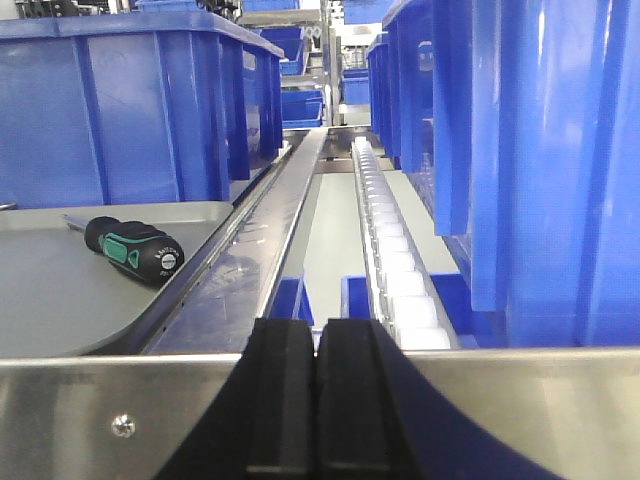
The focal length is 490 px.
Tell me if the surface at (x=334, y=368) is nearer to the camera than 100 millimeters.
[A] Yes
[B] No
A
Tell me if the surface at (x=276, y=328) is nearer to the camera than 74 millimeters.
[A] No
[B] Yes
A
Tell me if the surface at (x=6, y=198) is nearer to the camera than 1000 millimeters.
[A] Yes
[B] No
A
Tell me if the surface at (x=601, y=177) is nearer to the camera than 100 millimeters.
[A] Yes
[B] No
B
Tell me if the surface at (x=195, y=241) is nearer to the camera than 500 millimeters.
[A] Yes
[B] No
A
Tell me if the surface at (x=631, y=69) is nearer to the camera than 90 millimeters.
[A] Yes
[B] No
B
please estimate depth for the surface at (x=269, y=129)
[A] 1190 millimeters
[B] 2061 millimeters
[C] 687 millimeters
C
